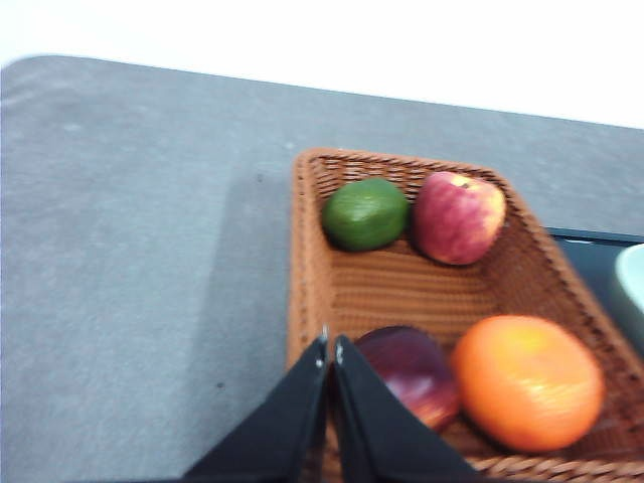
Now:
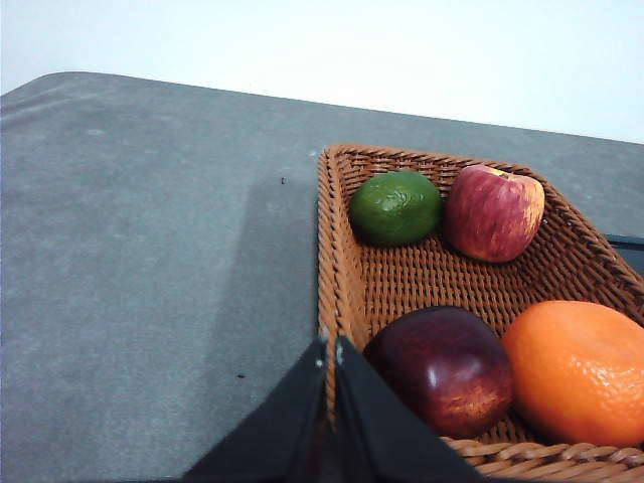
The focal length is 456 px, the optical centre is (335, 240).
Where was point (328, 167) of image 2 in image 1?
[300, 177]
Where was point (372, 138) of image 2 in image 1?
[349, 125]
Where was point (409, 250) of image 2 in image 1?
[378, 252]
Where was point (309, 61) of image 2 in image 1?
[286, 44]
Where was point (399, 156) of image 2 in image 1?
[371, 160]
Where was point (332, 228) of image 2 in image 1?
[301, 247]
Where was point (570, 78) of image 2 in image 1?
[545, 62]
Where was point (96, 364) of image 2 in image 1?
[86, 378]
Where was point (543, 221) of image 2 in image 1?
[505, 225]
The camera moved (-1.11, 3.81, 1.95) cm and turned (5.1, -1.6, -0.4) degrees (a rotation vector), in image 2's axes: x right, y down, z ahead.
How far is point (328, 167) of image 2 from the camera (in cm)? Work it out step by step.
Same point in image 1: (300, 177)
Lens distortion: small
Without the rotation = (300, 177) rotated by (-5.1, 1.6, 0.4) degrees = (313, 218)
Disparity in y = 218 - 167 = 51 px
Pixels from centre = 218 - 240 = -22 px
Depth = (focal length · move down - pixels from centre · move ahead) / disparity = (456 · 3.81 - (-22) · 1.95) / 51 = (1737.36 - (-42.9)) / 51 = 1780.26 / 51 = 34.9 cm
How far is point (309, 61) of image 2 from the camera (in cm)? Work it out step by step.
Same point in image 1: (286, 44)
Lens distortion: small
Without the rotation = (286, 44) rotated by (-5.1, 1.6, 0.4) degrees = (301, 91)
Disparity in y = 91 - 61 = 30 px
Pixels from centre = 91 - 240 = -149 px
Depth = (focal length · move down - pixels from centre · move ahead) / disparity = (456 · 3.81 - (-149) · 1.95) / 30 = (1737.36 - (-290.55)) / 30 = 2027.91 / 30 = 67.6 cm
